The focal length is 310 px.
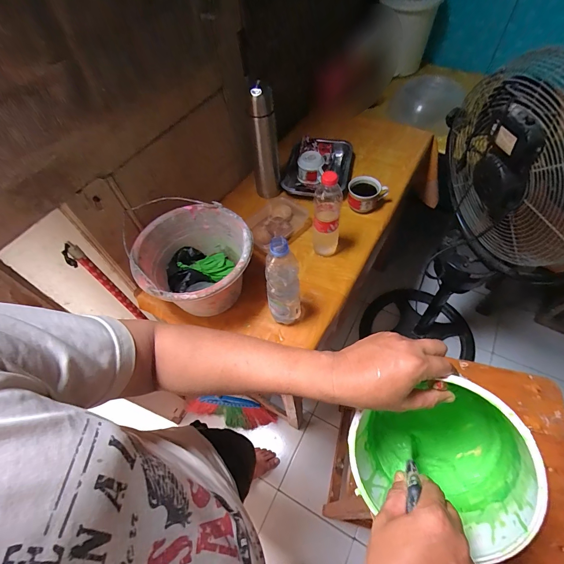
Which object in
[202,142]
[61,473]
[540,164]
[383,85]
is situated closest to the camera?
[61,473]

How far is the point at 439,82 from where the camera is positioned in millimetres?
1200

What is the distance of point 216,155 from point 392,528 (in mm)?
1083

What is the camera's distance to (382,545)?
0.868ft

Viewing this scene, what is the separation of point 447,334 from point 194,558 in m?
1.447

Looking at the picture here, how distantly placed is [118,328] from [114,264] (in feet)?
1.556

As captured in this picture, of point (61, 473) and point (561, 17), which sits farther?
point (561, 17)

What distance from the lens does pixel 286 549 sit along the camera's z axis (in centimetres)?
109.0

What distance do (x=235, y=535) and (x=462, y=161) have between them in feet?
2.950

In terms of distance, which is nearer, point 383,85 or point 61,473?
point 61,473

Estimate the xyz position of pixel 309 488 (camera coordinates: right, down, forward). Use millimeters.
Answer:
(102, 775, 1174)

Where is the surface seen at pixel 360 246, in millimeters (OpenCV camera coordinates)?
(207, -93, 826)

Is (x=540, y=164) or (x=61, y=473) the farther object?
(x=540, y=164)

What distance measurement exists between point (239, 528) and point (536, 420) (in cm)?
51.4

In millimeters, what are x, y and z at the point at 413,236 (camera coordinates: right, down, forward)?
(611, -212, 1456)

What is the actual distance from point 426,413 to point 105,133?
75.9 centimetres

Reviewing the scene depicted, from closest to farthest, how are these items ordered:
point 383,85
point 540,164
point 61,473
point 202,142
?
point 61,473 → point 540,164 → point 202,142 → point 383,85

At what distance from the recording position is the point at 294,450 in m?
1.270

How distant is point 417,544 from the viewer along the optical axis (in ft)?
0.834

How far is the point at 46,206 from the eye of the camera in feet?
1.908

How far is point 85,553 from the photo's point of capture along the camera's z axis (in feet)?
0.623

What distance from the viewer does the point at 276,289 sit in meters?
0.609

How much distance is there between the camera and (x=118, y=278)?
771 mm
